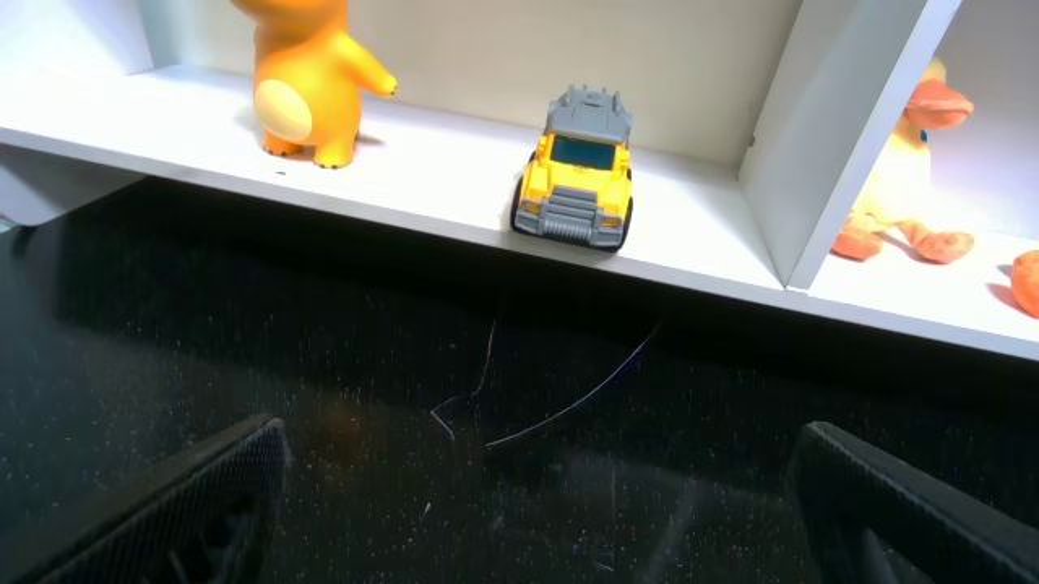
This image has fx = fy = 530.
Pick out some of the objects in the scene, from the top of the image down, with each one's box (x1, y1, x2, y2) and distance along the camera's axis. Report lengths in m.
1. orange toy figure: [232, 0, 398, 169], 0.306 m
2. yellow duck plush toy: [831, 58, 974, 264], 0.325 m
3. yellow toy truck: [511, 86, 633, 251], 0.262 m
4. orange toy figure: [1011, 250, 1039, 318], 0.296 m

